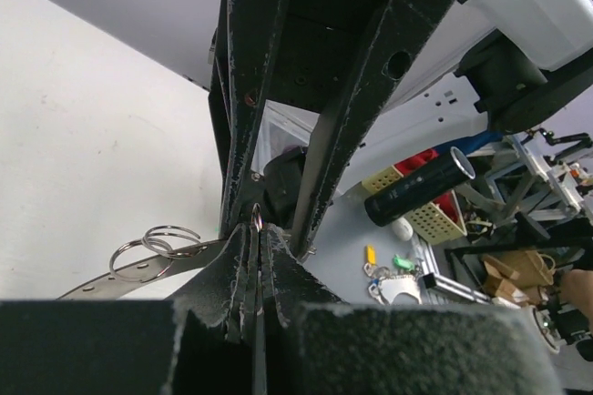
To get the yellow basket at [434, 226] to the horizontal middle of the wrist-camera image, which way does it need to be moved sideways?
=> Left.
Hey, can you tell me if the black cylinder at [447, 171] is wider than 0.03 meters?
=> Yep.
